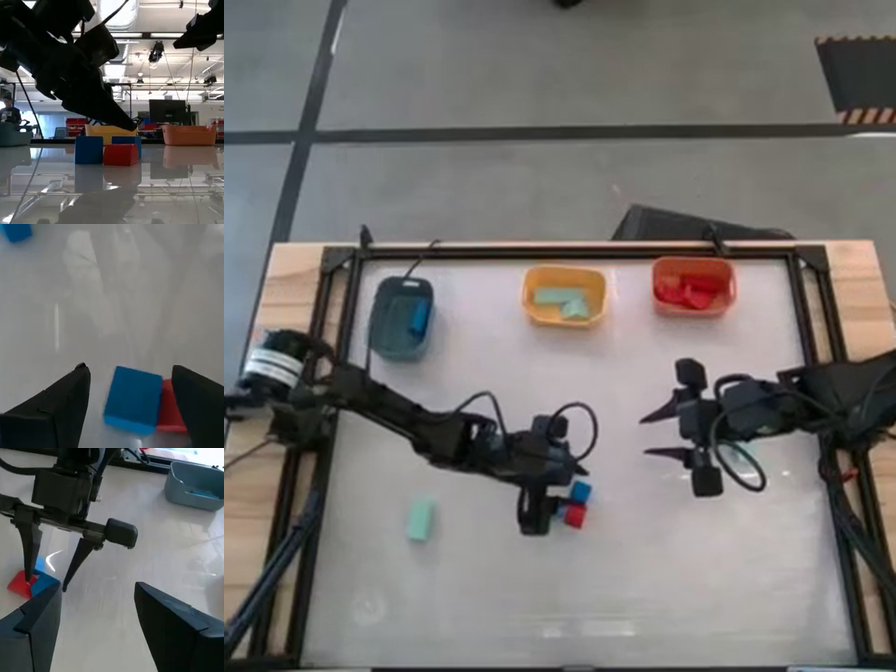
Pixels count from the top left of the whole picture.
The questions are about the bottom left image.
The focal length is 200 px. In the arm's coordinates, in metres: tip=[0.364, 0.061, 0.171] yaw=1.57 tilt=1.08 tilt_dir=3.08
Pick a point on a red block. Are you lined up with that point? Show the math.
Red block: at (17, 582)
Going straight down, the gripper lands at: (77, 669)
Offset right in the picture ≈ -0.088 m
Offset up in the picture ≈ 0.102 m
Picture right, in the arm's axes = (cos(yaw), sin(yaw)) = (cos(1.57), sin(1.57)) = (0.001, 1.000)
Picture up, in the arm's axes = (-sin(yaw), cos(yaw)) = (-1.000, 0.001)
Move = offset right · picture right + offset up · picture up = -0.088 · (0.001, 1.000) + 0.102 · (-1.000, 0.001) = (-0.102, -0.088) m
Target = tip + move = (0.364, 0.061) + (-0.102, -0.088) = (0.262, -0.027) m
Length of the move = √((-0.102)² + (-0.088)²) = 0.135 m
Lined up (within 0.02 m)? 0.135 ≥ 0.02, so no
